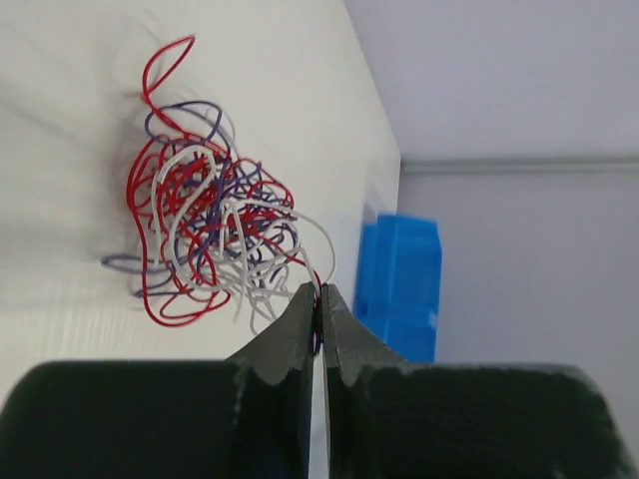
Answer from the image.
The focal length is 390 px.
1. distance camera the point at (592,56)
53.6 centimetres
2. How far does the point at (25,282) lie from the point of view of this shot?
15.3 centimetres
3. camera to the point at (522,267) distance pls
85.1 centimetres
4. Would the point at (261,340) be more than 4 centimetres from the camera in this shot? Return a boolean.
true
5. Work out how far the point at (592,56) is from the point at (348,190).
38.3 centimetres
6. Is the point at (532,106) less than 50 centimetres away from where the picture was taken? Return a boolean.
false
